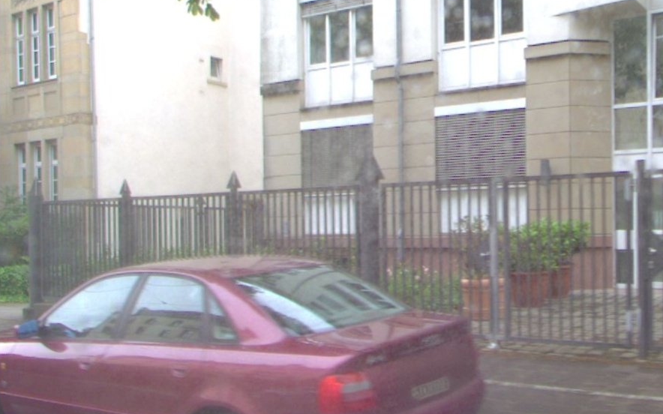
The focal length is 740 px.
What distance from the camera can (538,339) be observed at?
889 cm

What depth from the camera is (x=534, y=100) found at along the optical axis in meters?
14.4

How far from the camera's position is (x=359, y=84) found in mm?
17375

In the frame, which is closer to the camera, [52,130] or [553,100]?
[553,100]

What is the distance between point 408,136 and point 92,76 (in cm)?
1193

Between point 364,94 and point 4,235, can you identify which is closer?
point 364,94

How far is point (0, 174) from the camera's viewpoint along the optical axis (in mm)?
26349

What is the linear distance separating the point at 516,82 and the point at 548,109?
981mm

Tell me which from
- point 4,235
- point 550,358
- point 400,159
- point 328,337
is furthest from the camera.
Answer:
point 4,235

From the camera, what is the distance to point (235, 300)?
4438 millimetres

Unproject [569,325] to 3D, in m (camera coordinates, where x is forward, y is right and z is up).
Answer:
(9.72, 3.27, -1.56)

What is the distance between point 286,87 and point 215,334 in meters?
14.5

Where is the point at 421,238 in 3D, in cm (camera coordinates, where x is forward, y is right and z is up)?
(1588, 200, -66)

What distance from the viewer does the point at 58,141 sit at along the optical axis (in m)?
24.6

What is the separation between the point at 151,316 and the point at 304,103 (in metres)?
13.8

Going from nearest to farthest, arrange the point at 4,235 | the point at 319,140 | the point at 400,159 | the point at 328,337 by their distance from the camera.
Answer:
the point at 328,337 → the point at 400,159 → the point at 319,140 → the point at 4,235

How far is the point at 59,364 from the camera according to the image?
5.14m

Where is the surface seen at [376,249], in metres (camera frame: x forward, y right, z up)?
(9.60, 0.60, -0.53)

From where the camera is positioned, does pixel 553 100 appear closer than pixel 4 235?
Yes

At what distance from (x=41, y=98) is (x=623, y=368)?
22066 mm

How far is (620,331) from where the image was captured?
9.20m

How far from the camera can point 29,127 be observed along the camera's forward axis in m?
25.3

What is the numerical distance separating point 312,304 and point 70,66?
69.0ft
